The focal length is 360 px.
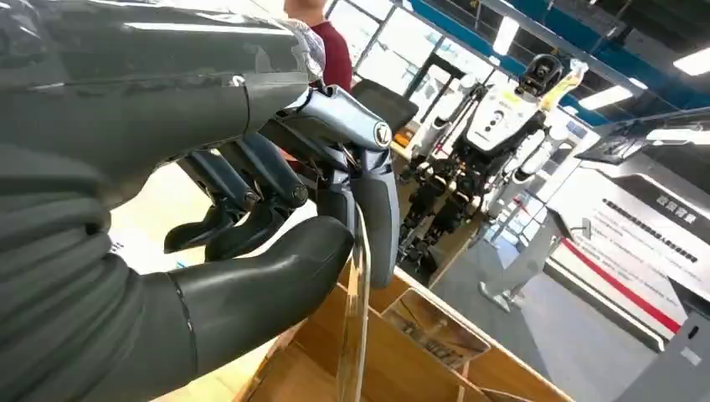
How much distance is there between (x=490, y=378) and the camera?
21.8cm

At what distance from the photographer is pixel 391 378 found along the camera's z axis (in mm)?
207

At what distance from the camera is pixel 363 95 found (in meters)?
1.066

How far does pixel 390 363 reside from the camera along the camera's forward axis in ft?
0.671

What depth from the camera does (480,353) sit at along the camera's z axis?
18.2 cm

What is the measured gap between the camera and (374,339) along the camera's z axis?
20.4 cm
